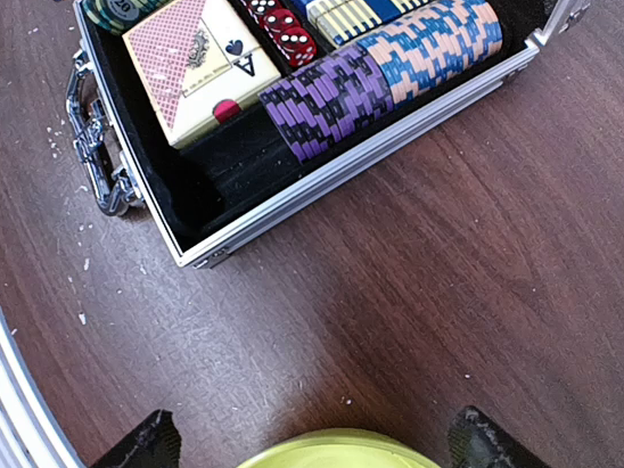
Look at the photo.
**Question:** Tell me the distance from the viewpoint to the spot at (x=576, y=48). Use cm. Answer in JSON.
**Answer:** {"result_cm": 18.6}

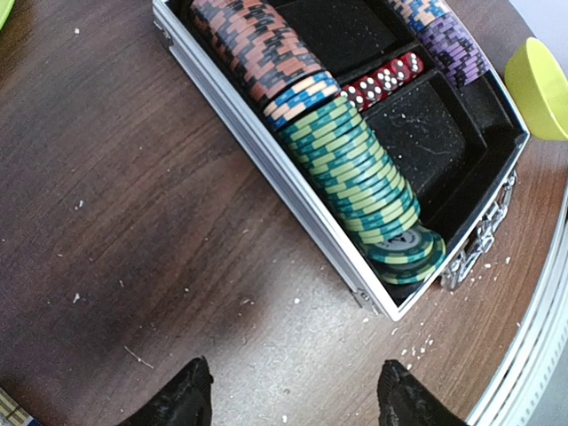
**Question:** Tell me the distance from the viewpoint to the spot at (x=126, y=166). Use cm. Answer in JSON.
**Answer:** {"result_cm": 13.5}

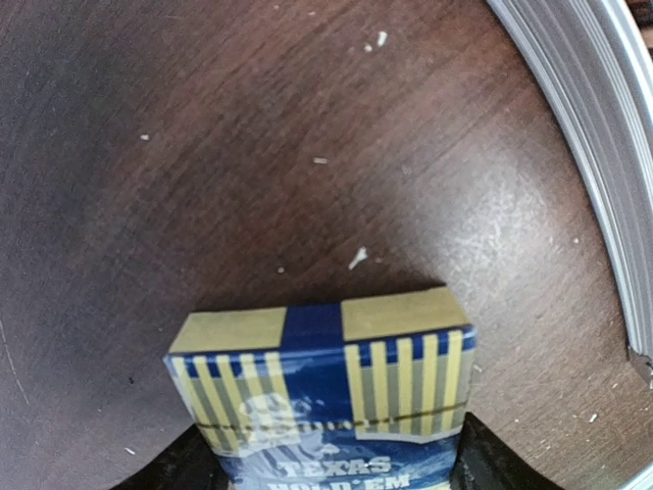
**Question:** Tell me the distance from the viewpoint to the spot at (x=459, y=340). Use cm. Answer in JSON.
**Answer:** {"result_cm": 6.3}

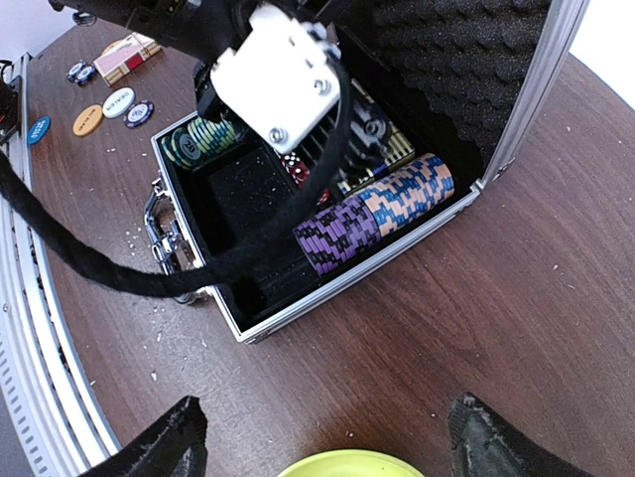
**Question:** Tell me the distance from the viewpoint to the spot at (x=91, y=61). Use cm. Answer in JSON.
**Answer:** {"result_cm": 40.1}

